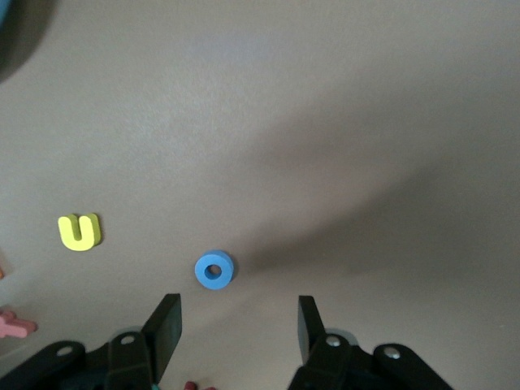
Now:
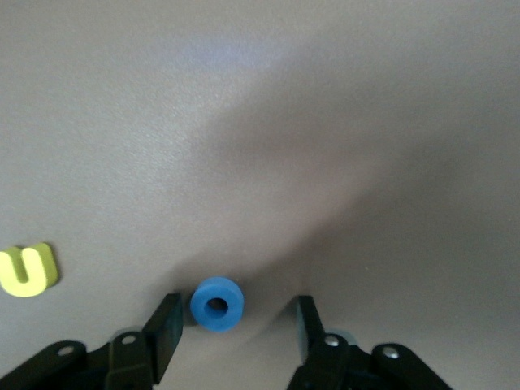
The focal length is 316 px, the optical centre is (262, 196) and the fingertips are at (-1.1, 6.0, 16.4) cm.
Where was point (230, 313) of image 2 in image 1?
[223, 276]
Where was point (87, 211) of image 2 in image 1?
[126, 194]
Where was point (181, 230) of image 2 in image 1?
[193, 214]
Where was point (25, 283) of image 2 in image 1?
[79, 241]
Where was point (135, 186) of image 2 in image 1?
[163, 179]
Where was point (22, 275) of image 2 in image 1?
[77, 235]
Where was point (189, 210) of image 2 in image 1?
[200, 200]
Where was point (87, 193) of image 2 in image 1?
[128, 181]
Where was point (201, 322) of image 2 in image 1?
[201, 281]
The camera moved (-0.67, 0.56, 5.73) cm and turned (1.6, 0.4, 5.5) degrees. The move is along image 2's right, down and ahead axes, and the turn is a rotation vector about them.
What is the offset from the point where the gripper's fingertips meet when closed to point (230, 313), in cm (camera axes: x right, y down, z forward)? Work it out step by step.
In image 1: (223, 276)
Lens distortion: small
Without the rotation = (223, 276) rotated by (-1.6, -0.4, -5.5) degrees = (229, 289)
Disparity in y = 289 - 313 = -24 px
Pixels from centre = 289 - 196 = 93 px
Depth = (focal length · move down - pixels from centre · move ahead) / disparity = (316 · 0.56 - 93 · 5.73) / (-24) = (176.96 - 532.89) / (-24) = -355.93 / (-24) = 14.8 cm
Right of the camera = (x - centre x) · depth / focal length = (230 - 262) · 14.8 / 316 = -1.5 cm
Down from the camera = (y - centre y) · depth / focal length = (313 - 196) · 14.8 / 316 = 5.5 cm
From the fingertips = (right, down, depth) - fingertips = (-1.5, 5.5, 14.8) - (-1.1, 6.0, 16.4) = (-0.4, -0.5, -1.6) cm
Would the fingertips close on that exact spot? yes
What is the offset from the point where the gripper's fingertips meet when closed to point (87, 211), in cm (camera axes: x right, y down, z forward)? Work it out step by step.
In image 1: (126, 194)
Lens distortion: small
Without the rotation = (126, 194) rotated by (-1.6, -0.4, -5.5) degrees = (124, 216)
Disparity in x = 124 - 87 = 37 px
Pixels from centre = 124 - 262 = -138 px
Depth = (focal length · move right - pixels from centre · move ahead) / disparity = (316 · (-0.67) - (-138) · 5.73) / 37 = (-211.72 - (-790.74)) / 37 = 579.02 / 37 = 15.6 cm
Right of the camera = (x - centre x) · depth / focal length = (87 - 262) · 15.6 / 316 = -8.6 cm
Down from the camera = (y - centre y) · depth / focal length = (211 - 196) · 15.6 / 316 = 0.7 cm
From the fingertips = (right, down, depth) - fingertips = (-8.6, 0.7, 15.6) - (-1.1, 6.0, 16.4) = (-7.5, -5.3, -0.8) cm
Would the fingertips close on that exact spot? no
